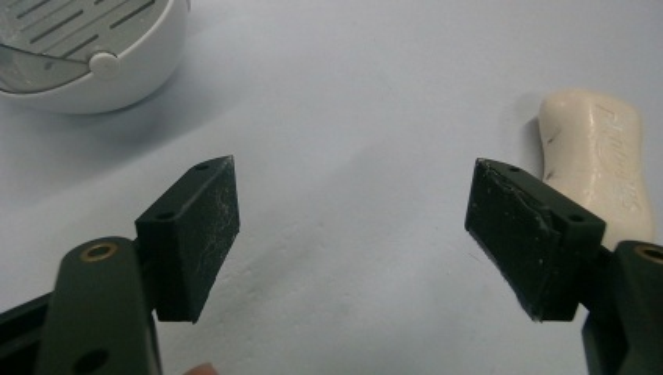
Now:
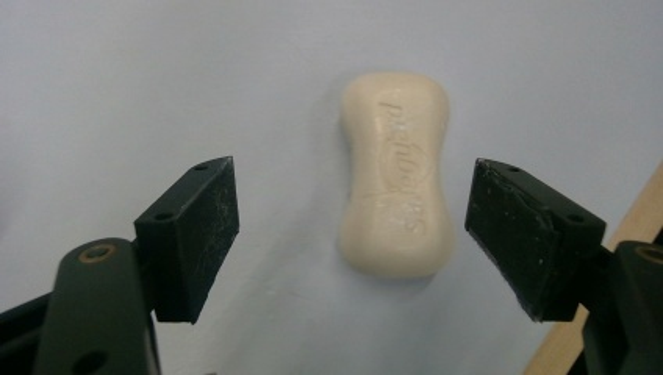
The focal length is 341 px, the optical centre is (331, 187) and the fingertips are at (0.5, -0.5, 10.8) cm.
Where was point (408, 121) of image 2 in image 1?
[620, 123]
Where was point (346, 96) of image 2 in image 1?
[553, 98]
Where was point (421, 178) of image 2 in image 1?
[632, 169]
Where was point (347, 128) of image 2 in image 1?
[554, 121]
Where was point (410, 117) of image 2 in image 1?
[621, 121]
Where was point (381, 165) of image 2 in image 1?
[597, 150]
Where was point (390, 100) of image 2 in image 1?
[603, 105]
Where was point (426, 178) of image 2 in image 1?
[636, 170]
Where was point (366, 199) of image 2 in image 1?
[581, 173]
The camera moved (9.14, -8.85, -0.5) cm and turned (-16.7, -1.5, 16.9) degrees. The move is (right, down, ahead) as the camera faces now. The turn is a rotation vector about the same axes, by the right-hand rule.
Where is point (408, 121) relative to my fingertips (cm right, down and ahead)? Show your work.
In image 1: (620, 123)
Lens distortion: small
With the camera's turn undone = (620, 123) rotated by (16.7, 1.5, -16.9) degrees = (628, -94)
Shift in x = 628 - 408 = 220 px
Pixels from centre = 628 - 331 = 297 px
Depth = (focal length * move right - pixels from centre * move ahead) / shift = (341 * 9.14 - 297 * (-0.5)) / 220 = (3116.74 - (-148.5)) / 220 = 3265.24 / 220 = 14.8 cm
Right of the camera = (x - centre x) * depth / focal length = (408 - 331) * 14.8 / 341 = 3.3 cm
Down from the camera = (y - centre y) * depth / focal length = (121 - 187) * 14.8 / 341 = -2.9 cm
Offset = (right, down, depth) - fingertips = (3.3, -2.9, 14.8) - (0.5, -0.5, 10.8) = (2.8, -2.4, 4.0) cm
If I closed now, would that point be between the fingertips? no
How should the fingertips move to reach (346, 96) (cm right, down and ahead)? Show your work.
In image 1: (553, 98)
Lens distortion: small
With the camera's turn undone = (553, 98) rotated by (16.7, 1.5, -16.9) degrees = (546, -101)
Shift in x = 546 - 346 = 200 px
Pixels from centre = 546 - 331 = 215 px
Depth = (focal length * move right - pixels from centre * move ahead) / shift = (341 * 9.14 - 215 * (-0.5)) / 200 = (3116.74 - (-107.5)) / 200 = 3224.24 / 200 = 16.1 cm
Right of the camera = (x - centre x) * depth / focal length = (346 - 331) * 16.1 / 341 = 0.7 cm
Down from the camera = (y - centre y) * depth / focal length = (96 - 187) * 16.1 / 341 = -4.3 cm
Offset = (right, down, depth) - fingertips = (0.7, -4.3, 16.1) - (0.5, -0.5, 10.8) = (0.2, -3.8, 5.3) cm
If I closed now, would that point be between the fingertips? no
